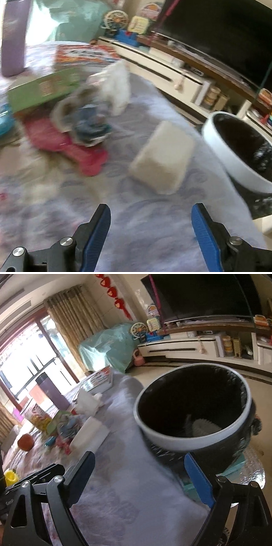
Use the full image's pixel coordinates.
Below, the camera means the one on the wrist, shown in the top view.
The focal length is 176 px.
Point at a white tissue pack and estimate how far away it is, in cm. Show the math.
Location: (163, 161)
Edge pixels: (144, 144), (186, 171)
Apparent size = √((186 − 144)² + (171 − 144)²) = 50 px
Physical size ≈ 4.9 cm
Distance from the camera = focal length × physical size ÷ apparent size = 176 × 4.9 ÷ 50 = 17.2 cm
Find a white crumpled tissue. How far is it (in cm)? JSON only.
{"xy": [117, 87], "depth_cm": 22.2}
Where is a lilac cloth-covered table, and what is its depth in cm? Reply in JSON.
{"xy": [63, 209], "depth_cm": 13.1}
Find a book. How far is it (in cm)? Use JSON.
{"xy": [86, 56], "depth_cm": 30.8}
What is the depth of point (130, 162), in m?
0.19
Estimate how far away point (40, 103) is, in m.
0.15
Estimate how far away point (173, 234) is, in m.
0.15
